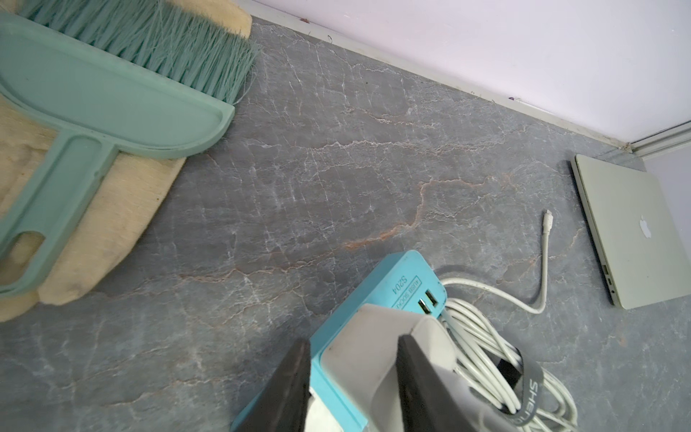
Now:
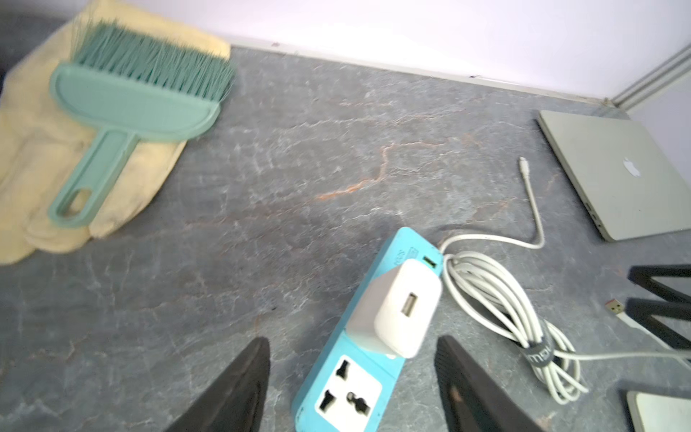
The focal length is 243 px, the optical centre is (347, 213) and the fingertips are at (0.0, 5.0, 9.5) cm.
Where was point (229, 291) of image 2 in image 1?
[232, 374]
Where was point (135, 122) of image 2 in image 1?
[114, 126]
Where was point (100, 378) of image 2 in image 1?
out of view
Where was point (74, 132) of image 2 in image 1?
[18, 130]
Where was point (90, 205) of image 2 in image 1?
[41, 262]
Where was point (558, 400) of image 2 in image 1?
out of view
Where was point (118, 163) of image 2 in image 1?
[87, 193]
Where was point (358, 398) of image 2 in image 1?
out of view
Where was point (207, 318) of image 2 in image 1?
[202, 413]
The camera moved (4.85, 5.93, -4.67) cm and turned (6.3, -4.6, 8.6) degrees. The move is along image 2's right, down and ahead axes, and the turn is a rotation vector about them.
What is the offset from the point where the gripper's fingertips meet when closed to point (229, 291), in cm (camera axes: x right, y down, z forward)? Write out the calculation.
Same point in image 1: (232, 374)
Lens distortion: small
With the camera's turn undone = (232, 374) rotated by (-6.3, 4.6, -8.6) degrees = (275, 425)
Parallax in y = 425 - 291 = 134 px
Pixels from centre = 425 - 213 = 212 px
Depth = (focal length * move down - pixels from centre * move ahead) / parallax = (243 * 5.93 - 212 * (-4.67)) / 134 = (1440.99 - (-990.04)) / 134 = 2431.03 / 134 = 18.1 cm
Right of the camera ≈ -8.8 cm
Down from the camera ≈ 5.5 cm
From the fingertips = (right, down, depth) - fingertips = (-8.8, 5.5, 18.1) - (0.0, 5.0, 9.5) = (-8.8, 0.5, 8.6) cm
Would the fingertips close on that exact spot? no
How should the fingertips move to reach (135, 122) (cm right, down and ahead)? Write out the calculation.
Same point in image 1: (114, 126)
Lens distortion: small
With the camera's turn undone = (114, 126) rotated by (-6.3, 4.6, -8.6) degrees = (146, 191)
Parallax in y = 191 - 122 = 69 px
Pixels from centre = 191 - 213 = -22 px
Depth = (focal length * move down - pixels from centre * move ahead) / parallax = (243 * 5.93 - (-22) * (-4.67)) / 69 = (1440.99 - 102.74) / 69 = 1338.25 / 69 = 19.4 cm
Right of the camera ≈ -16.9 cm
Down from the camera ≈ -6.8 cm
From the fingertips = (right, down, depth) - fingertips = (-16.9, -6.8, 19.4) - (0.0, 5.0, 9.5) = (-16.9, -11.8, 9.9) cm
Would the fingertips close on that exact spot? no
